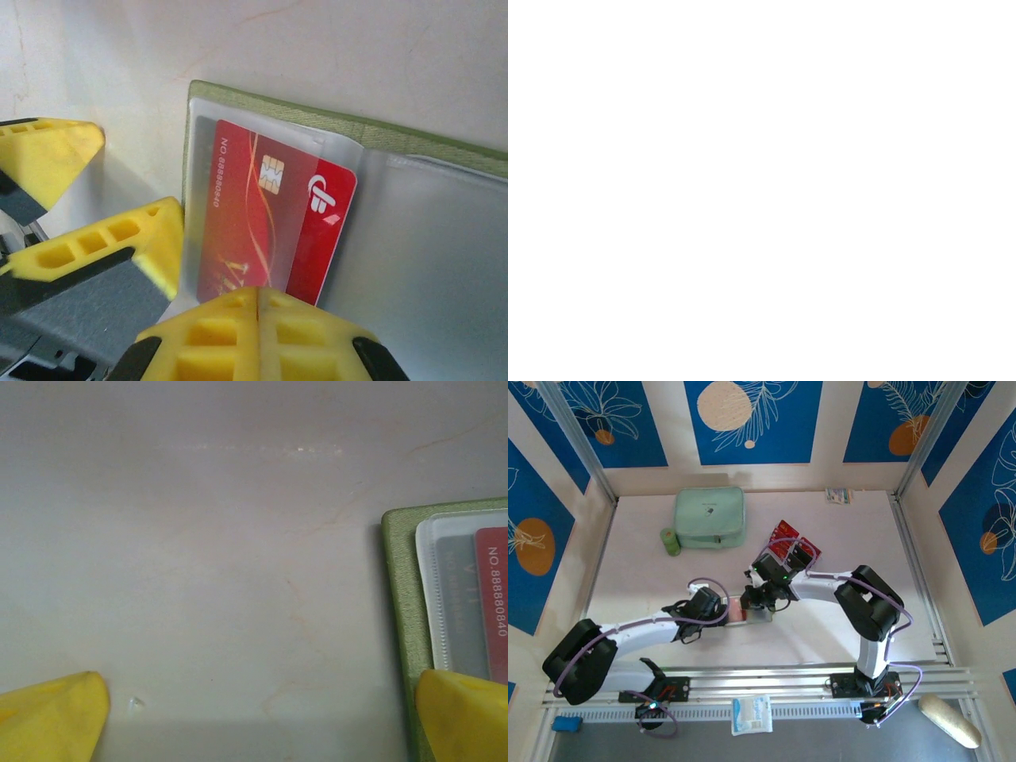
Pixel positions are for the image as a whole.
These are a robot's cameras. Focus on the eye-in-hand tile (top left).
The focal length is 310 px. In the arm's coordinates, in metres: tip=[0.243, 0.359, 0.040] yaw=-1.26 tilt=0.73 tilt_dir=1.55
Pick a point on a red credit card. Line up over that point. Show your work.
Red credit card: pixel (254, 222)
Spot straight below the gripper: (296, 274)
Offset right in the picture: about -0.019 m
Offset up in the picture: about 0.016 m
Picture right, in the arm's axes = (cos(yaw), sin(yaw)) = (cos(-1.26), sin(-1.26)) = (0.306, -0.952)
Picture up, in the arm's axes = (-sin(yaw), cos(yaw)) = (0.952, 0.306)
Move = offset right * picture right + offset up * picture up = -0.019 * (0.306, -0.952) + 0.016 * (0.952, 0.306) = (0.009, 0.023) m
Target = tip + move = (0.243, 0.359) + (0.009, 0.023) = (0.252, 0.382) m
Distance to move = sqrt(0.009^2 + 0.023^2) = 0.025 m
Lined up already (within 0.02 m)? 0.025 >= 0.02, so no
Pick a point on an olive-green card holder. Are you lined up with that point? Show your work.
Olive-green card holder: pixel (333, 123)
Spot straight below the gripper: (296, 274)
Offset right in the picture: about 0.009 m
Offset up in the picture: about 0.053 m
Picture right, in the arm's axes = (cos(yaw), sin(yaw)) = (cos(-1.26), sin(-1.26)) = (0.306, -0.952)
Picture up, in the arm's axes = (-sin(yaw), cos(yaw)) = (0.952, 0.306)
Move = offset right * picture right + offset up * picture up = 0.009 * (0.306, -0.952) + 0.053 * (0.952, 0.306) = (0.053, 0.008) m
Target = tip + move = (0.243, 0.359) + (0.053, 0.008) = (0.296, 0.367) m
Distance to move = sqrt(0.053^2 + 0.008^2) = 0.054 m
Lined up (within 0.02 m)? 0.054 >= 0.02, so no
